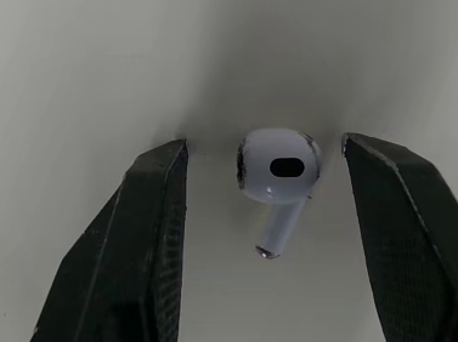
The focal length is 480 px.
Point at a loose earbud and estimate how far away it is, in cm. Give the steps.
Position in the image: (278, 170)
Edges: (244, 193), (311, 193)
Apparent size = 311 - 244 = 67 px
Real size ≈ 1.3 cm
Distance from the camera = focal length × real size / apparent size = 480 × 1.3 / 67 = 9.3 cm
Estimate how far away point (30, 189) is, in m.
0.103
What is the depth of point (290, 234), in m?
0.105
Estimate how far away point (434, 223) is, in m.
0.065
